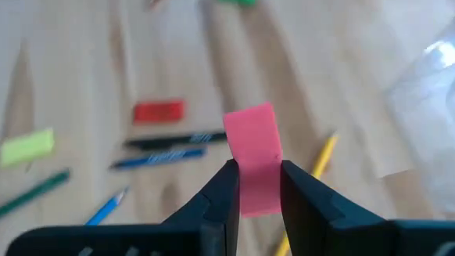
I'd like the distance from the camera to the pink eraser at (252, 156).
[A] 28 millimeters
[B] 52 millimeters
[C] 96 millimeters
C
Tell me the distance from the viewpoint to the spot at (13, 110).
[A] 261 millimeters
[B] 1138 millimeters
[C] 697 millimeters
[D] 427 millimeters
A
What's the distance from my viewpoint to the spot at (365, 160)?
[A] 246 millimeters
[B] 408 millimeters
A
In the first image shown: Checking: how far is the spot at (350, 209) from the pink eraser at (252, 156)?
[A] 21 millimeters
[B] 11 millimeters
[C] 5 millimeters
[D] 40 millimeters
D
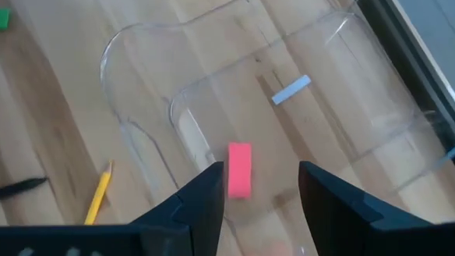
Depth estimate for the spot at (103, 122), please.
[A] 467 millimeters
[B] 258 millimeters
B
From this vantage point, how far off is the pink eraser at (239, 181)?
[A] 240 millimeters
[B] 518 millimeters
A
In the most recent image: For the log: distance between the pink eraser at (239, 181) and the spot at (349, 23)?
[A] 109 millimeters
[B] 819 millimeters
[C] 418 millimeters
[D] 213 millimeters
D
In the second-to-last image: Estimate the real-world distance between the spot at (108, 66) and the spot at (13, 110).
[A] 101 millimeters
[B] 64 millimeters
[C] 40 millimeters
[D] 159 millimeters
A
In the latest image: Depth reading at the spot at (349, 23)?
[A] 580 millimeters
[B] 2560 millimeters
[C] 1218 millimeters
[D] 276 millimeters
D
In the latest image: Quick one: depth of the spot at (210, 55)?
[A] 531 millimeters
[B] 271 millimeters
B
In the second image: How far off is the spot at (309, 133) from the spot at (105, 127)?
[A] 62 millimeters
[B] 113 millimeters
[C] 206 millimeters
C
